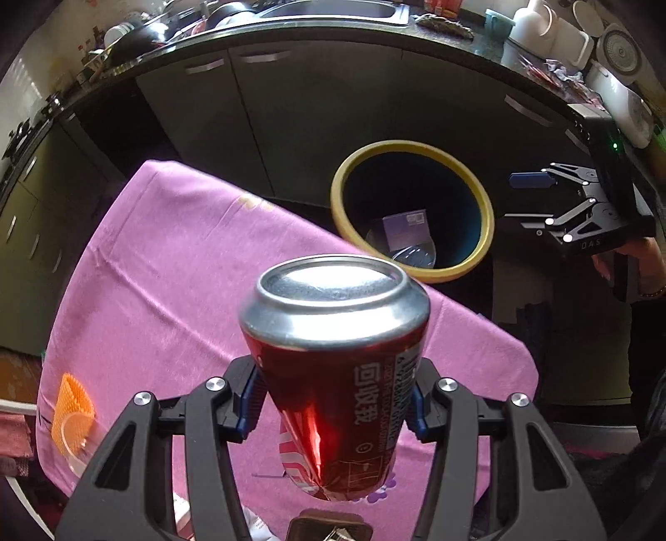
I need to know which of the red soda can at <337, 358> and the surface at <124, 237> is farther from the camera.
the surface at <124, 237>
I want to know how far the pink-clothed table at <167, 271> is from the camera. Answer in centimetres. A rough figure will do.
24 cm
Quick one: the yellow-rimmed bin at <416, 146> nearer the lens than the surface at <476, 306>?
yes
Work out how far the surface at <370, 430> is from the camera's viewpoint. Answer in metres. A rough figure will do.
0.07 m
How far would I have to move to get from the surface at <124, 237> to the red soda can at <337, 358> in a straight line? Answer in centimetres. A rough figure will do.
33 cm
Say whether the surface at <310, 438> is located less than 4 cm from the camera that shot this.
no
